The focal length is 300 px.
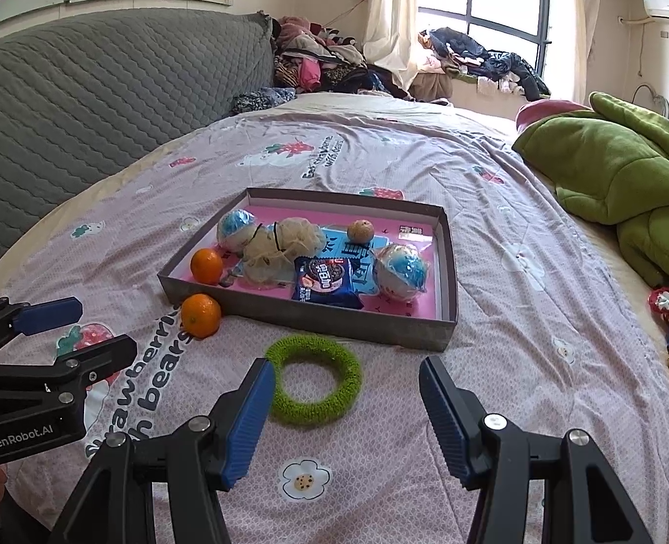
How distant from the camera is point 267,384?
0.354 feet

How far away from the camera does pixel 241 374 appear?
22.3 centimetres

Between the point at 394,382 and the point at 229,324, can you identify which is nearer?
the point at 394,382

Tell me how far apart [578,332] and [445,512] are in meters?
0.245

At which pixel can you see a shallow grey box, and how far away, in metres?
(303, 320), 0.261 metres

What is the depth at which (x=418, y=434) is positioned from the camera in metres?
0.185

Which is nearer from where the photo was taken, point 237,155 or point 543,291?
point 543,291

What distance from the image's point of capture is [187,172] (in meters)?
0.578

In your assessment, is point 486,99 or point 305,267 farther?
point 486,99

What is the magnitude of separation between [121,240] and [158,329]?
9.19 inches

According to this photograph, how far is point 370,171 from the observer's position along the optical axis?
0.561m

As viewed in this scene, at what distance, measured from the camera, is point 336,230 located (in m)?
0.395

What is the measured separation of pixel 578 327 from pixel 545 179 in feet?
1.691

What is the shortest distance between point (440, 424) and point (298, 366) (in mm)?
160

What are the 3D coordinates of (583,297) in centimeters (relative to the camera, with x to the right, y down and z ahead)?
(31.5, 2.8, 28.8)

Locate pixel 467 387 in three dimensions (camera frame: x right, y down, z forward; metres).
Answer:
(0.105, 0.092, 0.213)

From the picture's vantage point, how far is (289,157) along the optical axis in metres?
0.612

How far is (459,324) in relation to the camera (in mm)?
265

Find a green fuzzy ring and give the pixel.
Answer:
[314, 380]
